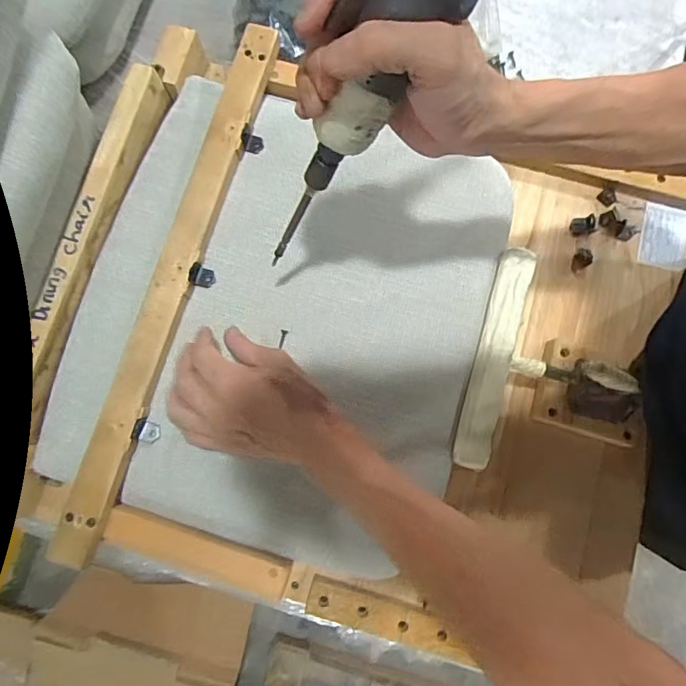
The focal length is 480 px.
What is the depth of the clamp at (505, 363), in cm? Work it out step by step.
Edges: (504, 251), (628, 444)
True size ≈ 22.1 cm
Apparent size = sqrt((628 - 504)^2 + (444 - 251)^2) = 229 px
Depth = focal length * true size / apparent size = 480 * 22.1 / 229 = 46.3 cm
